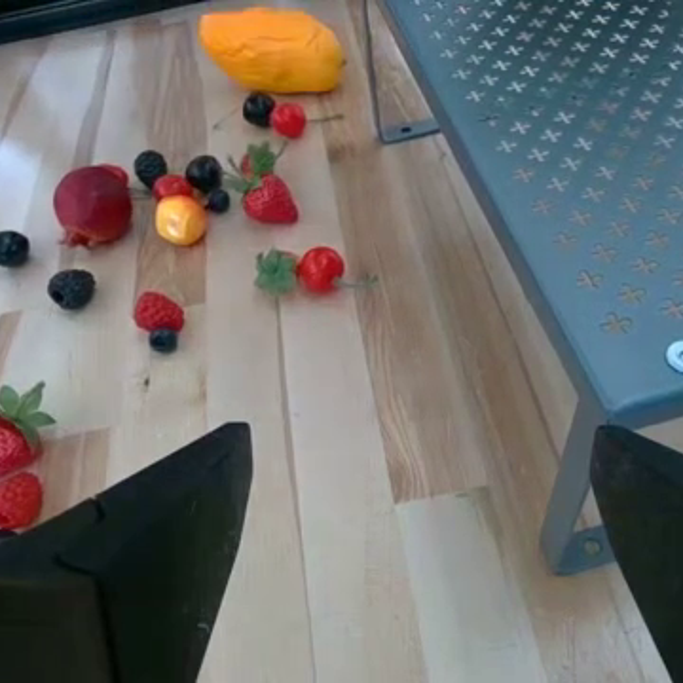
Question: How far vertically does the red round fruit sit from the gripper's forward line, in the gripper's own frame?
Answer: Up: 0.3 centimetres.

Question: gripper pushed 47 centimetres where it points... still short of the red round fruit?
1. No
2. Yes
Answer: 1

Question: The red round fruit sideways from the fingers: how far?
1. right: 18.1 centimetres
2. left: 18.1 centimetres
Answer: 2

